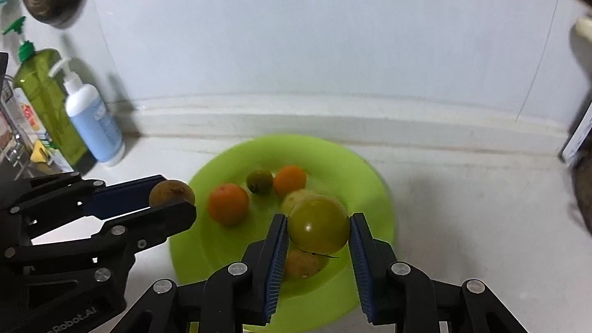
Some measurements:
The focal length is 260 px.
Query: If a person looks straight into the lens, is the orange located at x=228, y=202 on their left side relative to the green fruit located at x=318, y=223? Format: JSON
Result: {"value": "no"}
Query: Suppose someone stood far beyond both objects, looking straight back toward the camera. Which would be farther from them, the green fruit located at x=318, y=223 or the orange located at x=228, y=202? Format: JSON
Result: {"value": "the green fruit"}
